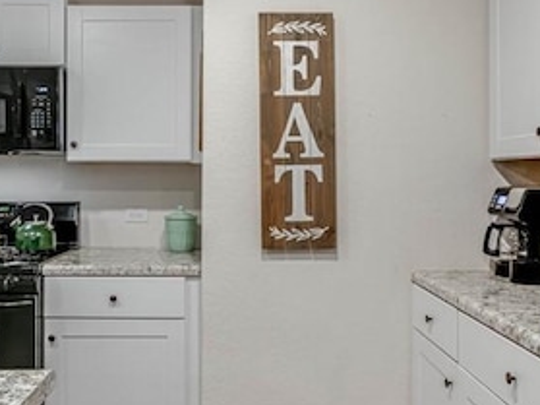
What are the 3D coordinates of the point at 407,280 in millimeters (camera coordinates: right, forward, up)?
(592, 2795, -332)

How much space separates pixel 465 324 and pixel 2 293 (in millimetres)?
1953

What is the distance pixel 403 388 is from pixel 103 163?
1.95 metres

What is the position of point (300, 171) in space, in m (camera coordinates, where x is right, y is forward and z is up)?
(0.13, 2.71, 0.13)

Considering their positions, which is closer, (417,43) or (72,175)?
(417,43)

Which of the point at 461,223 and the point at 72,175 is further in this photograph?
the point at 72,175

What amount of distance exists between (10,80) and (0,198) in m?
0.77

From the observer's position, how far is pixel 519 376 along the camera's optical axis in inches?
68.8

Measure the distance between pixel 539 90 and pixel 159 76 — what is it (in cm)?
176

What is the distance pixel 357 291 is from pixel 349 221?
302mm

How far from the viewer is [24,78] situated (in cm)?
309

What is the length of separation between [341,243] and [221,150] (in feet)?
2.14

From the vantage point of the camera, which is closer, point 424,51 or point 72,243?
point 424,51

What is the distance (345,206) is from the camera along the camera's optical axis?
276 cm

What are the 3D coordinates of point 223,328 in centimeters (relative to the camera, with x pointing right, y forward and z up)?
(-20, 277, -54)

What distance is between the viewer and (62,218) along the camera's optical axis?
3501mm

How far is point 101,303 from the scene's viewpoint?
291cm

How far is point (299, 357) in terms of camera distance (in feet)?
9.13

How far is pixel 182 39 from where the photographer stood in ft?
10.3

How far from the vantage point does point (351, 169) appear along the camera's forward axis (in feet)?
9.05

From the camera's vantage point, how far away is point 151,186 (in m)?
3.57
